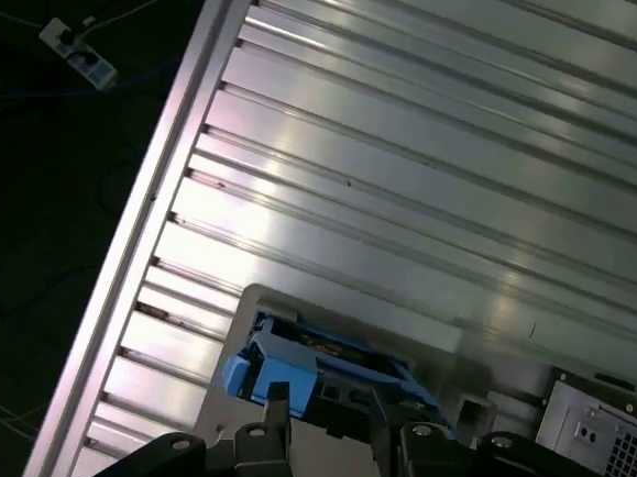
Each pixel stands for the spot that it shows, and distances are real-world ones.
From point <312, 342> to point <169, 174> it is 19 cm.
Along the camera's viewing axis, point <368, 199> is 37 cm out.
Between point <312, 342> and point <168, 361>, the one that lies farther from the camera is point <168, 361>.
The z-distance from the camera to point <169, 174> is 36 cm.
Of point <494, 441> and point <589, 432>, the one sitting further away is point <589, 432>.
